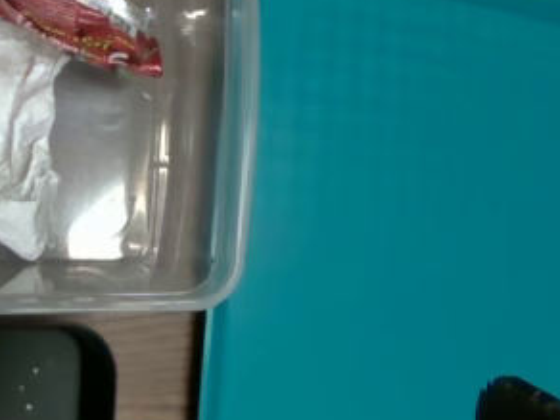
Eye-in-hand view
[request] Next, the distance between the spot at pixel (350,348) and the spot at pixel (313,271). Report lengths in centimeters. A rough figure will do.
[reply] approx 5 cm
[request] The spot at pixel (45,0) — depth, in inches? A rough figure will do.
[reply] The depth is 11 in.
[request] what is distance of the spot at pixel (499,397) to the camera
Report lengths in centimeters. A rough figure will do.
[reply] It's roughly 10 cm from the lens.
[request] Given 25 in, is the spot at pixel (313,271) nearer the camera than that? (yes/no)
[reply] yes
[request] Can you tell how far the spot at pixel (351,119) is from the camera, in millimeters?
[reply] Approximately 390 mm.
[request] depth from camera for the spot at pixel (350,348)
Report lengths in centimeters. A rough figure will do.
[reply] 38 cm.
